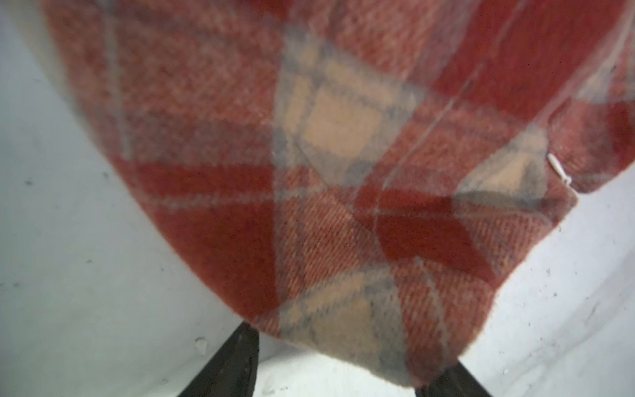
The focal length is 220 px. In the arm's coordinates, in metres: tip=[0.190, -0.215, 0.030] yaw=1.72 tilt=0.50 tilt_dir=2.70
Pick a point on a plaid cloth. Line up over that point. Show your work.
Plaid cloth: at (327, 142)
Where the gripper would land: (315, 304)
Offset right in the picture: about -0.001 m
Offset up in the picture: about 0.071 m
Picture right, in the arm's axes = (cos(yaw), sin(yaw)) = (cos(1.72), sin(1.72)) = (-0.149, 0.989)
Picture up, in the arm's axes = (-sin(yaw), cos(yaw)) = (-0.989, -0.149)
Move = offset right * picture right + offset up * picture up = -0.001 * (-0.149, 0.989) + 0.071 * (-0.989, -0.149) = (-0.070, -0.012) m
Target = tip + move = (0.190, -0.215) + (-0.070, -0.012) = (0.120, -0.227) m
Distance to move = sqrt((-0.070)^2 + (-0.012)^2) = 0.071 m
Already lined up (within 0.02 m)? 0.071 >= 0.02, so no
